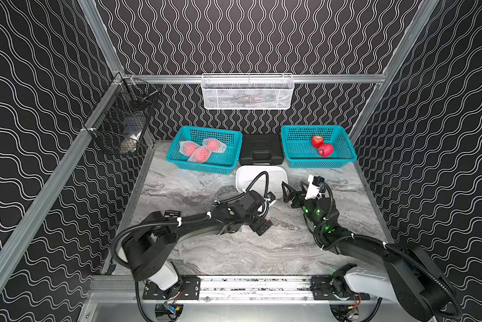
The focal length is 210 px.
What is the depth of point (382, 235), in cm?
89.0
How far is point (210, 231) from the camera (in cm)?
55.9
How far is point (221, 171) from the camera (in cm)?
104.4
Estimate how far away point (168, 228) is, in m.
0.470
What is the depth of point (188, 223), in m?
0.507
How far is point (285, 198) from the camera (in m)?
0.776
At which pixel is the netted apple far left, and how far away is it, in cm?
(187, 147), 109.9 cm
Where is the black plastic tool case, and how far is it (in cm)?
(256, 149), 111.4 cm
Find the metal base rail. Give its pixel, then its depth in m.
(319, 294), 0.745 m
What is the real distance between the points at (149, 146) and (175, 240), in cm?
95.3
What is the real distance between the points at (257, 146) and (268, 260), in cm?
55.7
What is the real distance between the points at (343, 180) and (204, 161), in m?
0.724
